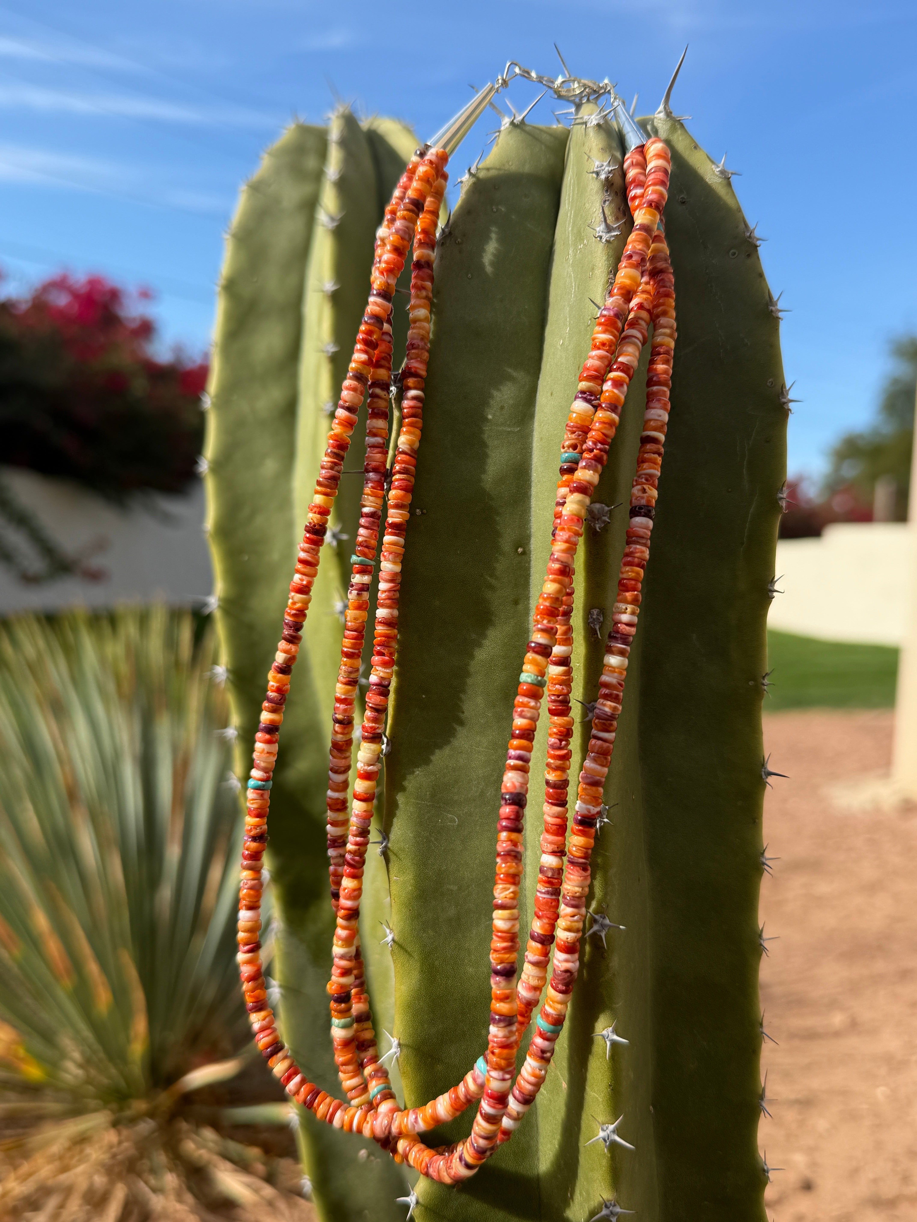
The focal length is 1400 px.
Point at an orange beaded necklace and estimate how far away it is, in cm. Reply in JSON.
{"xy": [538, 672], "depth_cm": 31.9}
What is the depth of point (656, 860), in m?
0.362
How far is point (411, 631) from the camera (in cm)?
35.1
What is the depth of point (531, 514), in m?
0.345
